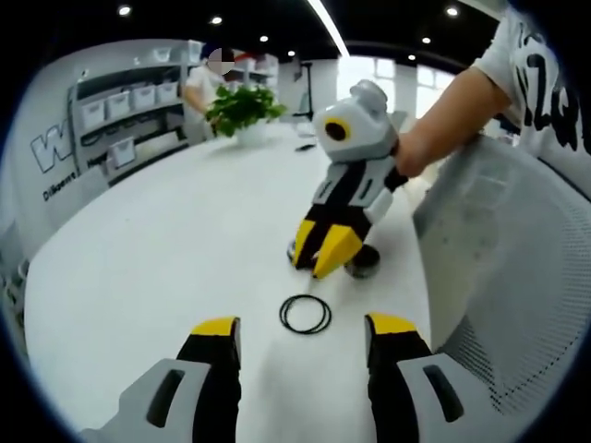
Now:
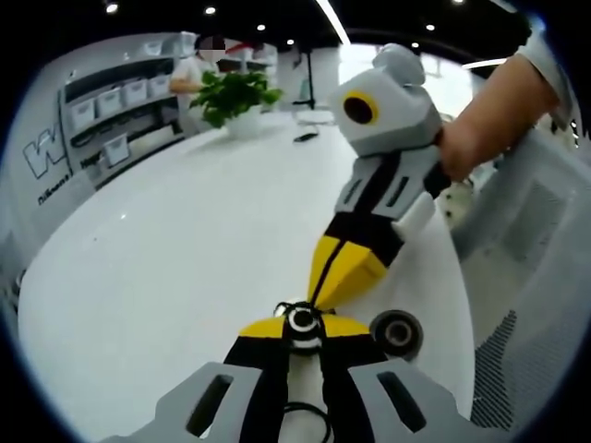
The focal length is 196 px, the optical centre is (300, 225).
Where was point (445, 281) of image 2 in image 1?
[401, 238]
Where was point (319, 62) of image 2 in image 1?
[319, 74]
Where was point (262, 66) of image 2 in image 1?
[264, 77]
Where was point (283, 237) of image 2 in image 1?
[291, 212]
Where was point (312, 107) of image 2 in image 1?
[310, 119]
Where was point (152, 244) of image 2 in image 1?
[190, 219]
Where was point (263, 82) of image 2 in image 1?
[269, 98]
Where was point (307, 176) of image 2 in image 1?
[307, 177]
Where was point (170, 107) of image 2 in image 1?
[174, 114]
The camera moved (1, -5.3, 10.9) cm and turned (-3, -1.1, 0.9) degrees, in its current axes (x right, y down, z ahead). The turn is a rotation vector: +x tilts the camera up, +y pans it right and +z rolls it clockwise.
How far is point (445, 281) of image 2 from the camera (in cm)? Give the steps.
Match in image 1: (401, 238)
Lens distortion: too large to triangulate
Depth by eye ≈ 15.0 cm
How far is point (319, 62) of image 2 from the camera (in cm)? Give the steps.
Match in image 1: (319, 74)
Lens distortion: too large to triangulate
Depth by eye ≈ 354.5 cm
